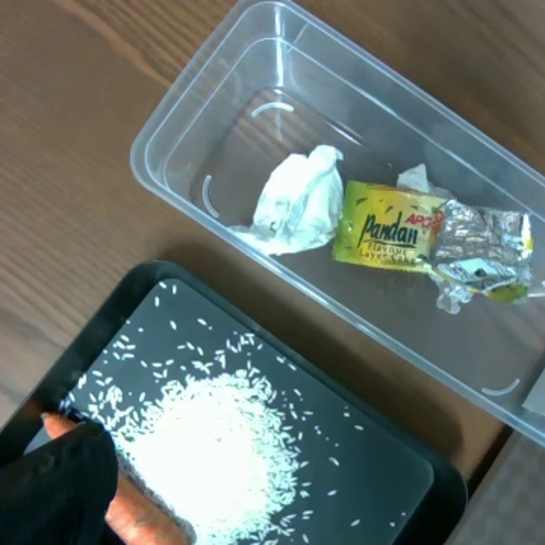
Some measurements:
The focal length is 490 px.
From the wrist camera view, is the white tissue at (x=298, y=203) on the gripper's left side?
Answer:
yes
Tell me how far into the scene the white tissue at (x=298, y=203) sits, measured from the camera. I need it in m.
Answer:
0.326 m
